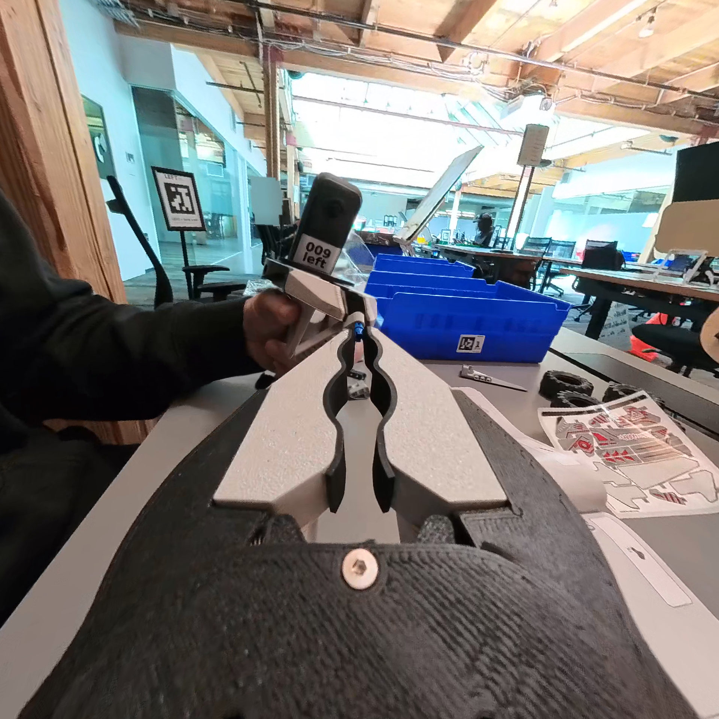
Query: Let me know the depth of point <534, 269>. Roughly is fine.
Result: Close to 133 inches.
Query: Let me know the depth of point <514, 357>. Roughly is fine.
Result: Close to 19 inches.
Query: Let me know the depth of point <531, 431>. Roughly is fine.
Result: Close to 12 inches.
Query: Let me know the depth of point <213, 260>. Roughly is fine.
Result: Close to 195 inches.
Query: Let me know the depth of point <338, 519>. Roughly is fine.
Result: Close to 8 inches.
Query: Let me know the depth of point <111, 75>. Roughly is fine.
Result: Close to 138 inches.
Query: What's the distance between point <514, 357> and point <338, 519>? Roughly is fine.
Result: Somewhere around 16 inches.
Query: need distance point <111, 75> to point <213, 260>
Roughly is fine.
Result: ~89 inches
